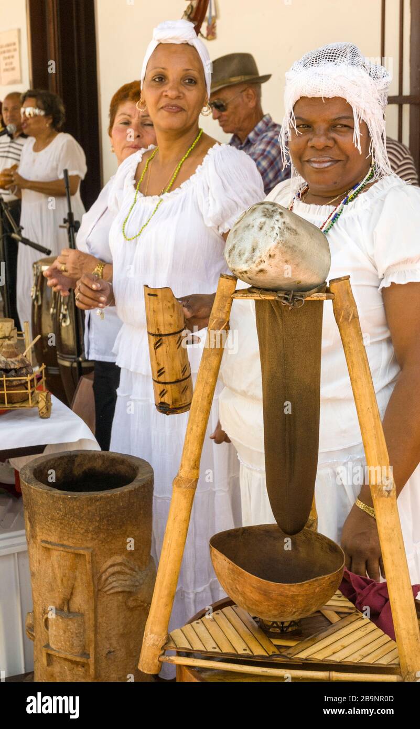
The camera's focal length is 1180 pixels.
Figure out the length of the cloth coffee filter sock at 290,406. (Unit: metres) Number only.
0.4
Give the 3D distance separating the microphone stand at 76,311 and the conga drum at 46,327. (Unit: metres) Number only.
0.2
Before the grasp: does the white head wrap at 346,85 fit within a 0.52 meters grip aperture? Return a boolean.
True
Report the depth value at the white head wrap at 346,85. (Unit: metres) Number only.
2.2
Does a 0.2 meters opening suffice to grasp the cloth coffee filter sock at 290,406 across its width? Return a boolean.
True
I'd like the distance from the camera to the conga drum at 46,327. (Unit: metres) Number only.
4.3
